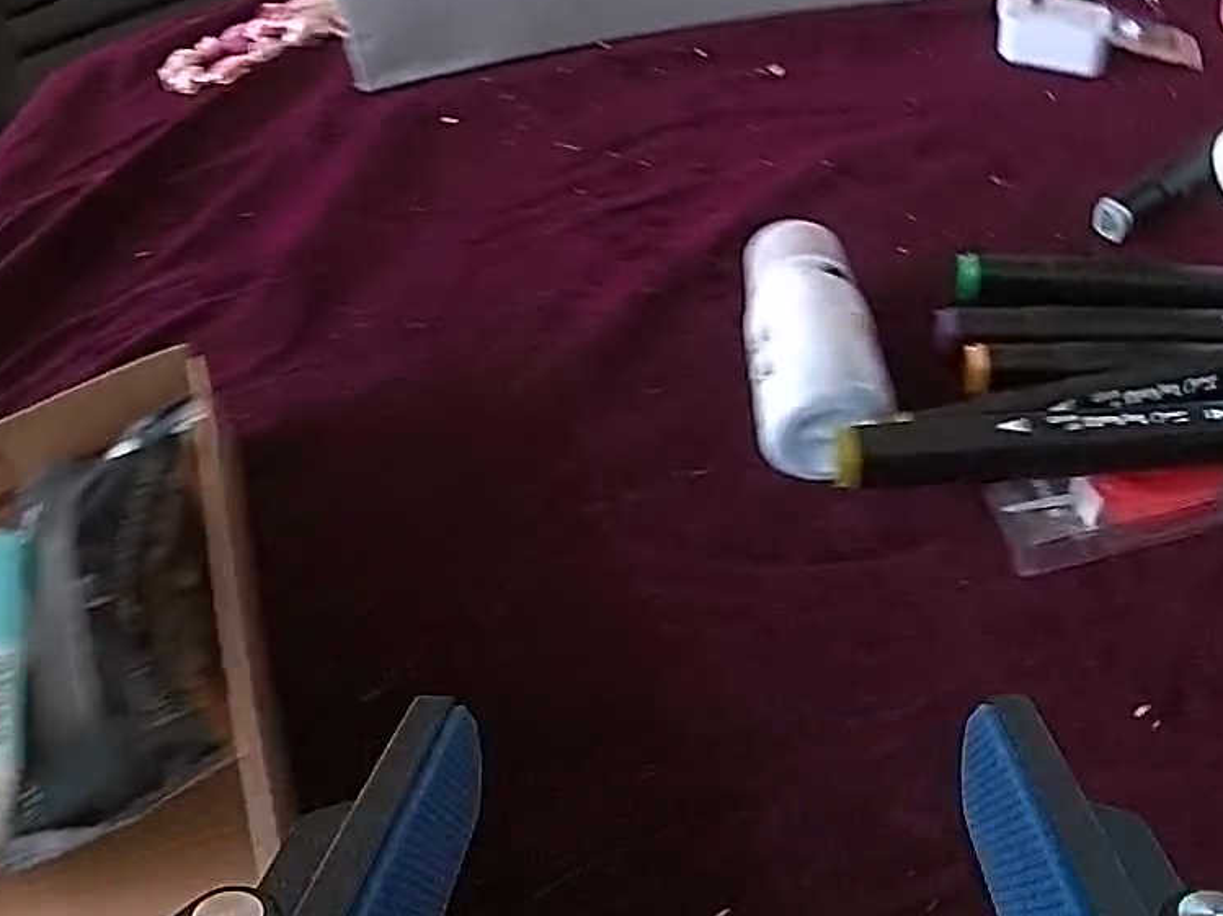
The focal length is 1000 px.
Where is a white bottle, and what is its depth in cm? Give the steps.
Position in the image: (820, 374)
Endpoints: (749, 358), (877, 342)
Apparent span = √((877 − 749)² + (358 − 342)²) = 129 px
Actual span ≈ 3.3 cm
Depth = focal length × actual span ÷ apparent span = 1000 × 3.3 ÷ 129 = 25.6 cm
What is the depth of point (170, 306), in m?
0.342
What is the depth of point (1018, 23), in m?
0.405
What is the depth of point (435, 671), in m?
0.230
